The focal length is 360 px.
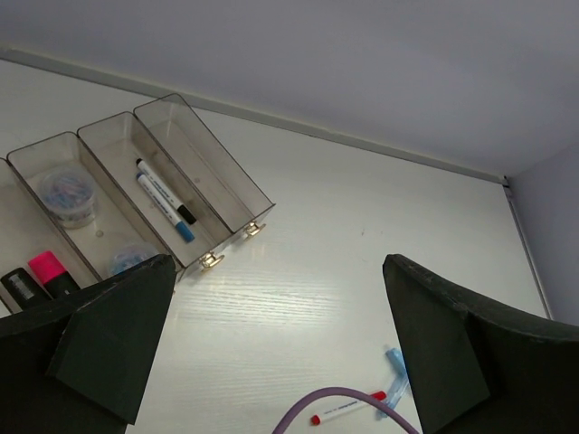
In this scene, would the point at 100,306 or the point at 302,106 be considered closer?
the point at 100,306

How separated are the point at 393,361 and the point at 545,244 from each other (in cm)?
55.4

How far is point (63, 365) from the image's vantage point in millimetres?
79

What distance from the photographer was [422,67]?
1.945 ft

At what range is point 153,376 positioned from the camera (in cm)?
41.3

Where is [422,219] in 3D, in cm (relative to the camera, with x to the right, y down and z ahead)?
(26.2, -0.6, 71.3)

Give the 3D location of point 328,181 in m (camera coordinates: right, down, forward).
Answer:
(0.068, -0.075, 0.652)

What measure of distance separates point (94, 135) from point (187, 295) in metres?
0.246

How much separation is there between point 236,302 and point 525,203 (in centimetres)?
79.7

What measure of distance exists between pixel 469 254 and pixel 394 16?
478 millimetres

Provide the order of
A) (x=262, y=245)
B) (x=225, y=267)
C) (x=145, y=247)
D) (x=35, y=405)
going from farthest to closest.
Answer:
(x=262, y=245), (x=225, y=267), (x=145, y=247), (x=35, y=405)

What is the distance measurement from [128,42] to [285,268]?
16.32 inches

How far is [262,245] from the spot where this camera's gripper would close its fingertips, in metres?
0.395

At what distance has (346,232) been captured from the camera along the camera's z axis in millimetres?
619

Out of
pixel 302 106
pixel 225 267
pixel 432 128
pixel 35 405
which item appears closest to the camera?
pixel 35 405

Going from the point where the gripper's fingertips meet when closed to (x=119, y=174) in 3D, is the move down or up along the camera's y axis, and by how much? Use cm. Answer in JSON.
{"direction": "up", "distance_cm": 8.3}

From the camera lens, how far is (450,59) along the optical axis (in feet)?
1.902

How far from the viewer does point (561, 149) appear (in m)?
0.826

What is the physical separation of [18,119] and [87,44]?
15.3cm

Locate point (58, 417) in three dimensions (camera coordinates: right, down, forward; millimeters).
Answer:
(-53, 44, 79)

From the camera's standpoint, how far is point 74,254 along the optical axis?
426 millimetres

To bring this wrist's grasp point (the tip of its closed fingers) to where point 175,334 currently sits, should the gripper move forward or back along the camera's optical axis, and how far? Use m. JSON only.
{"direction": "forward", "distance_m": 0.292}

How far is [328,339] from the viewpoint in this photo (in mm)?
523

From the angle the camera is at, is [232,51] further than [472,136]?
No

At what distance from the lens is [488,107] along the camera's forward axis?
68.7cm

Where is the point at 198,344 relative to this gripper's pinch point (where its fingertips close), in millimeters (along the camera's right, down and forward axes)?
(-113, 139, 297)
